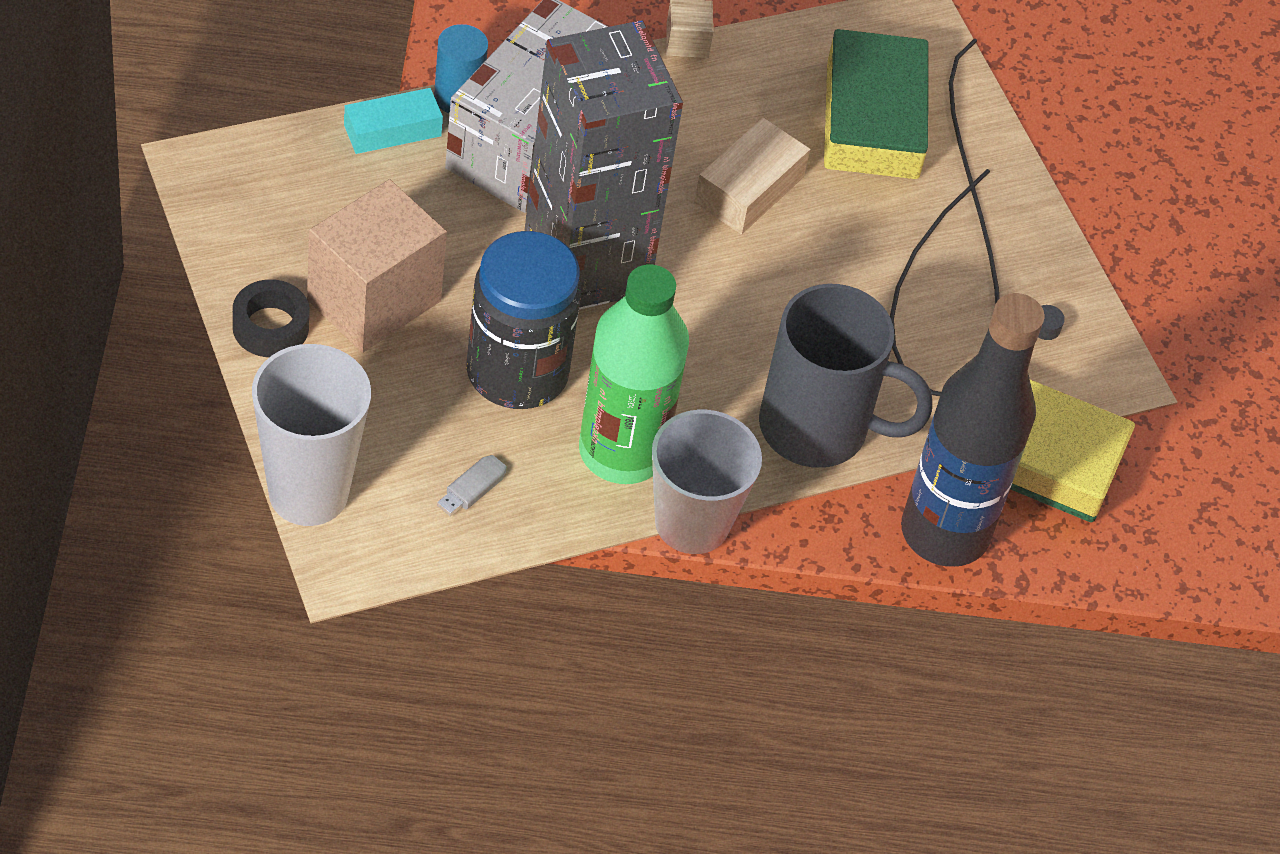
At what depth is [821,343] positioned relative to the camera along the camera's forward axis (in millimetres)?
1999

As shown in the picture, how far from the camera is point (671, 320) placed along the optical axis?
1863 mm

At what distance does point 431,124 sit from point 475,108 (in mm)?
76

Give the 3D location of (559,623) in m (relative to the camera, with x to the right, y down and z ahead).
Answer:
(-0.073, 0.179, 2.758)

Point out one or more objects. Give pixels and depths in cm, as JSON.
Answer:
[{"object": "jar", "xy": [523, 320], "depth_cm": 191.7}, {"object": "cylinder", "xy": [457, 60], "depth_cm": 209.2}]

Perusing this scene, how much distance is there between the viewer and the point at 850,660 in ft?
9.080

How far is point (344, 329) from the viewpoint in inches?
79.08

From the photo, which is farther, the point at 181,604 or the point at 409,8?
the point at 409,8

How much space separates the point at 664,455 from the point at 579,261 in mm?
161

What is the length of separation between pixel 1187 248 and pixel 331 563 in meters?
0.661

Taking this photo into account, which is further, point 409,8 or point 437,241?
point 409,8

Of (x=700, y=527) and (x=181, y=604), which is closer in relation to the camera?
(x=700, y=527)

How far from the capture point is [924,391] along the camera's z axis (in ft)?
6.359

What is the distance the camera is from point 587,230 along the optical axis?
6.488 ft

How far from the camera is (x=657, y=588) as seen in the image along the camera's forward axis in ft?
9.156

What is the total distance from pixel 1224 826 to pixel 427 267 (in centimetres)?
107.9

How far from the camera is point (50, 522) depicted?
105.32 inches

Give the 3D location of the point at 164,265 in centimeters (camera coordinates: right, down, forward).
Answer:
(-46.3, -15.7, 294.7)
